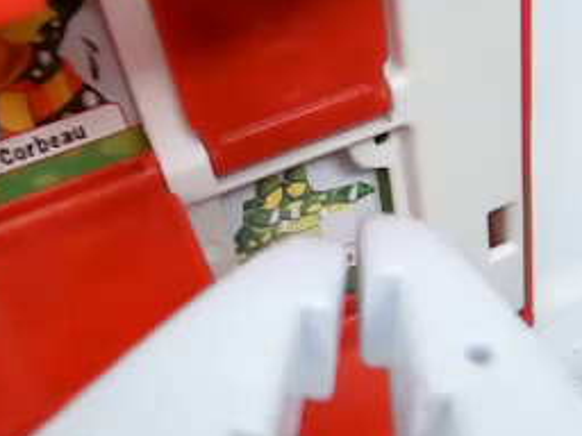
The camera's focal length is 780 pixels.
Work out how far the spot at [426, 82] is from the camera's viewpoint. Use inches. 4
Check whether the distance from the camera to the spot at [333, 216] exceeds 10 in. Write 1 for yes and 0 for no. 0
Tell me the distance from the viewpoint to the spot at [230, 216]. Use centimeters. 12
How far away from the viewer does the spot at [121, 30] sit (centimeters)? 9
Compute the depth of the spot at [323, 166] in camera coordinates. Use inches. 5
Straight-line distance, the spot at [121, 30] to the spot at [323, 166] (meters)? 0.04
